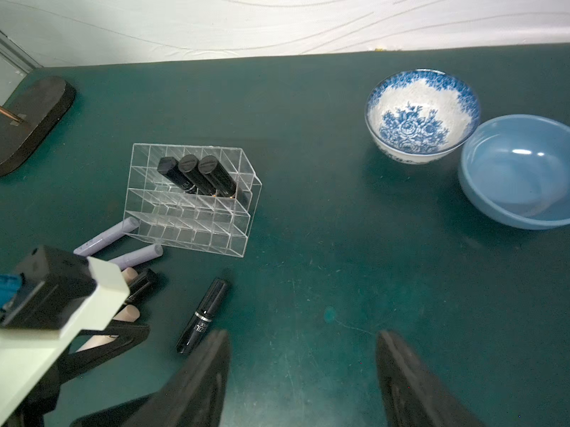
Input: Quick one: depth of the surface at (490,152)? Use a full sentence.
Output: In this image, the depth of the surface at (490,152) is roughly 10.3 inches.
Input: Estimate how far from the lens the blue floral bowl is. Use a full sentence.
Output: The range from the camera to the blue floral bowl is 11.6 inches.
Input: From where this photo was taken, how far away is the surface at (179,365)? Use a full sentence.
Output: The photo places the surface at (179,365) at a depth of 10.5 inches.
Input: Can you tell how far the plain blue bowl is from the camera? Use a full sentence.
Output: The distance between the lens and the plain blue bowl is 9.9 inches.
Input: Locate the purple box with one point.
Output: This photo doesn't show any purple box.
